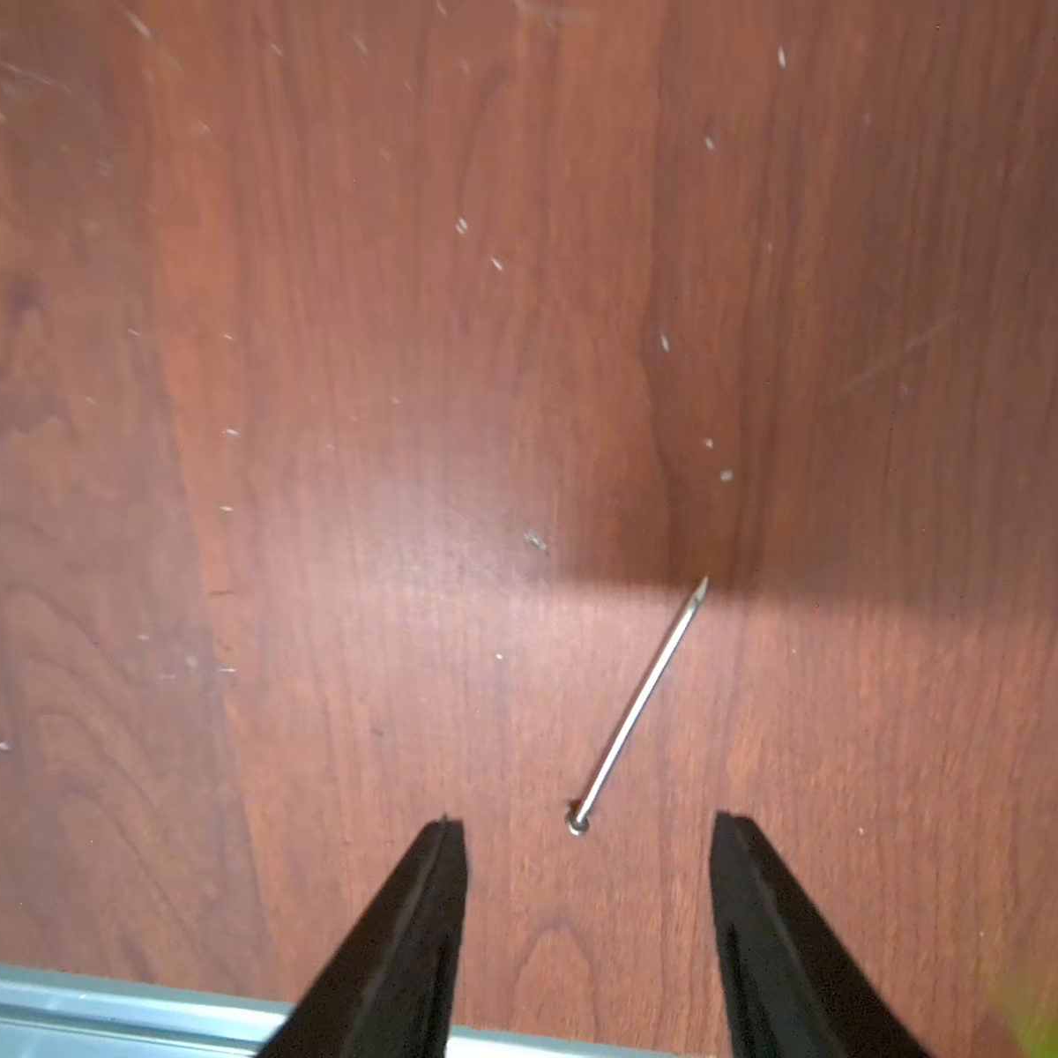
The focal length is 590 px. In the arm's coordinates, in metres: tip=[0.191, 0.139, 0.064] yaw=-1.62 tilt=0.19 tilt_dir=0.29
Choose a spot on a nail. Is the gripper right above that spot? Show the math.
Nail: at (695, 600)
Where the gripper would land: (612, 663)
Error right in the image ≈ 0.020 m
Error up in the image ≈ 0.017 m
Image right, in the arm's axes = (cos(yaw), sin(yaw)) = (cos(-1.62), sin(-1.62)) = (-0.049, -0.999)
Image up, in the arm's axes = (-sin(yaw), cos(yaw)) = (0.999, -0.049)
Move = error right * image right + error up * image up = 0.020 * (-0.049, -0.999) + 0.017 * (0.999, -0.049) = (0.016, -0.021) m
Goal = tip + move = (0.191, 0.139) + (0.016, -0.021) = (0.207, 0.118) m
Distance to move = sqrt(0.016^2 + (-0.021)^2) = 0.026 m
Lined up (within 0.02 m)? 0.026 >= 0.02, so no
